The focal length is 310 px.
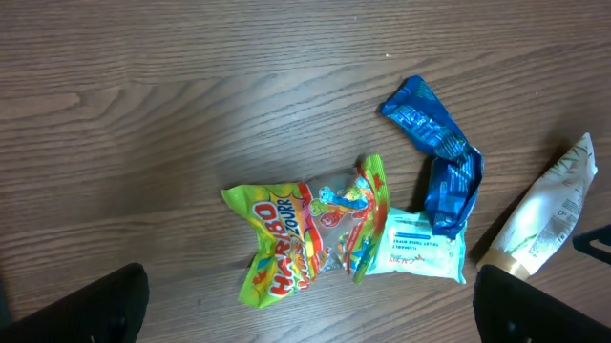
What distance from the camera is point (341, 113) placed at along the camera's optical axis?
338 mm

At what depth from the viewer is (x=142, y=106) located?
0.300m

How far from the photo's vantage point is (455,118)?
0.364 meters

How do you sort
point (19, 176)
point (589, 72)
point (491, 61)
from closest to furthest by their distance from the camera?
point (19, 176), point (491, 61), point (589, 72)

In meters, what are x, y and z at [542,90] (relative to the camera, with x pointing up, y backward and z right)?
(0.103, -0.382, 0.294)

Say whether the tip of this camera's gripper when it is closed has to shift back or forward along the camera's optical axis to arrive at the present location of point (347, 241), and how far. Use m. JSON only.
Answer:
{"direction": "forward", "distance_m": 0.235}

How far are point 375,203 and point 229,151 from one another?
161mm

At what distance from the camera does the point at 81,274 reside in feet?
1.011

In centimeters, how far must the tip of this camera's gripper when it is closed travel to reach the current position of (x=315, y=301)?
29.0

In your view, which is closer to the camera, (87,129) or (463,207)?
(87,129)

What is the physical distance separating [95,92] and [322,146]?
226mm

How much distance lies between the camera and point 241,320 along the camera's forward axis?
34.6cm

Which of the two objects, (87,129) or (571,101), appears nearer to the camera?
(87,129)

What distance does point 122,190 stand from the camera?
0.306 meters

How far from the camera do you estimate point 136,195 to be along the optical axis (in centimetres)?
30.9

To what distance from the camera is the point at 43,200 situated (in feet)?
0.962

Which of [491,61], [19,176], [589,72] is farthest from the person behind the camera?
[589,72]

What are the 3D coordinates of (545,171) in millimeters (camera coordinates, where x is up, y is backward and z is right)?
(1, -398, 310)

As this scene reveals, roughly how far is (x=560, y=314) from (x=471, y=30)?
0.377m

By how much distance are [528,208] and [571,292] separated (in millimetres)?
178

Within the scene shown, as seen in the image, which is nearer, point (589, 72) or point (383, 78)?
point (383, 78)

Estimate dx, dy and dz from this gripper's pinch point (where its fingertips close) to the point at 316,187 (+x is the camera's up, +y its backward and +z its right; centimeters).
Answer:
(1.9, -21.5, 1.1)

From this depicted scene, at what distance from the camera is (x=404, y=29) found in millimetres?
339

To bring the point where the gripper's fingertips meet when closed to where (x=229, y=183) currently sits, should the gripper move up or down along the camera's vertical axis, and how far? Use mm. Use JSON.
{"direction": "up", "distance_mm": 23}

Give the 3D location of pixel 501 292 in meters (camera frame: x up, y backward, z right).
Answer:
(-0.029, -0.076, 0.048)

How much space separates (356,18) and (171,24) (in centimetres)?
18.7

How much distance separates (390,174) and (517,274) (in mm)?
183
